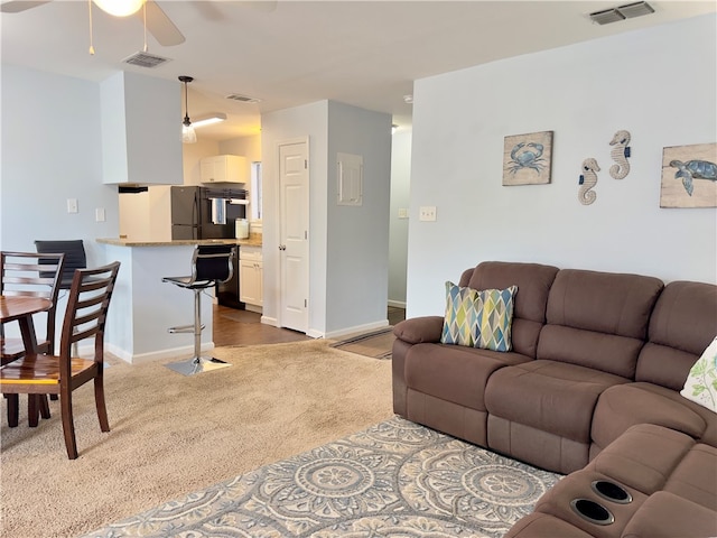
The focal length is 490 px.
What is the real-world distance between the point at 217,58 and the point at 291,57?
1.81 ft

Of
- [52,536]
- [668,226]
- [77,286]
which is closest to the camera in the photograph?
[52,536]

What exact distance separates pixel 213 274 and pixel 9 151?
193cm

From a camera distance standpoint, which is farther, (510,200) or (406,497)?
(510,200)

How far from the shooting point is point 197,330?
398cm

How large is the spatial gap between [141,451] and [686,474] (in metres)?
2.45

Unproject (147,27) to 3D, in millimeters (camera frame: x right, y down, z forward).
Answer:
(-1051, -1201, 2414)

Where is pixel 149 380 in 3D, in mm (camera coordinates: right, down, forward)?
(-1570, 837, 3645)

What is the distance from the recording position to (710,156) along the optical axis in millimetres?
2711

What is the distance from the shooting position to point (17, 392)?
244 centimetres

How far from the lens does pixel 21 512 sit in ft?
6.65

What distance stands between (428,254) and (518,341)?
4.35ft

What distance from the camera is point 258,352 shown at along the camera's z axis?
445cm

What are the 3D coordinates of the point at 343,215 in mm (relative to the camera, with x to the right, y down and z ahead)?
(-159, -560, 5102)

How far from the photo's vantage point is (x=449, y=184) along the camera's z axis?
12.9 feet

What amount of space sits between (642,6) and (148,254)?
151 inches

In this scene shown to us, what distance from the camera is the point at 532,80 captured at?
3420mm

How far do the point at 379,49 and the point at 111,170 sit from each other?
257cm

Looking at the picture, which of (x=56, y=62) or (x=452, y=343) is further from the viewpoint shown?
(x=56, y=62)

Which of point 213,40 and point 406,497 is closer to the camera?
point 406,497

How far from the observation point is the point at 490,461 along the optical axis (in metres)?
2.53

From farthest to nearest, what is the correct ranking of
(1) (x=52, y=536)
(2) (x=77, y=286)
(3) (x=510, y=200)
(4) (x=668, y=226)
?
(3) (x=510, y=200) → (4) (x=668, y=226) → (2) (x=77, y=286) → (1) (x=52, y=536)

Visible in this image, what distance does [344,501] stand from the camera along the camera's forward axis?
2133 mm
